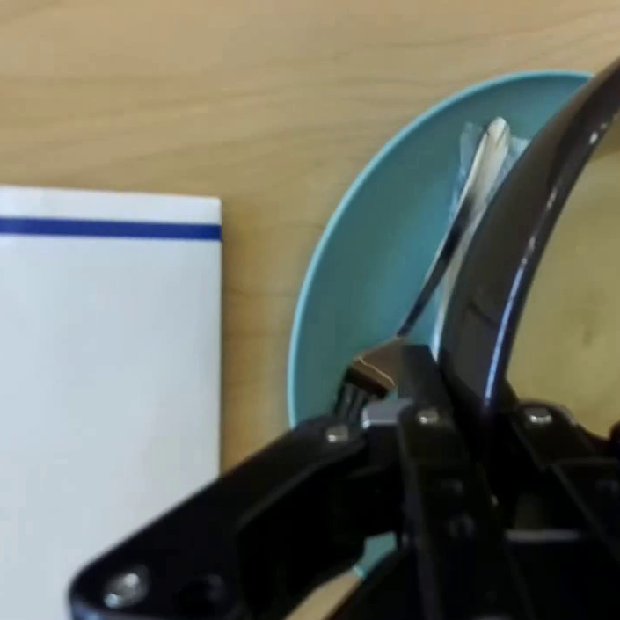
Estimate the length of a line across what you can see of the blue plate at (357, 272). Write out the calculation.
Physical size ~ 15.4 cm
Edges: (287, 370), (512, 75)
Size in pixels = sqrt((512 - 287)**2 + (370 - 75)**2) = 371 px
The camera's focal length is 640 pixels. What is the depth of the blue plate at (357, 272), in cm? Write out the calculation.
Distance from the camera = focal length * physical size / size in pixels = 640 * 15.4 / 371 = 26.6 cm
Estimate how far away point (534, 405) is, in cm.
13.6
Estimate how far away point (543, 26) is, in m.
0.291
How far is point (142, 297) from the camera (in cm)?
24.0
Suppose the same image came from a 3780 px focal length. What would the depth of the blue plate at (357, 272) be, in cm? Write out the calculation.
Distance from the camera = focal length * physical size / size in pixels = 3780 * 15.4 / 371 = 156.9 cm
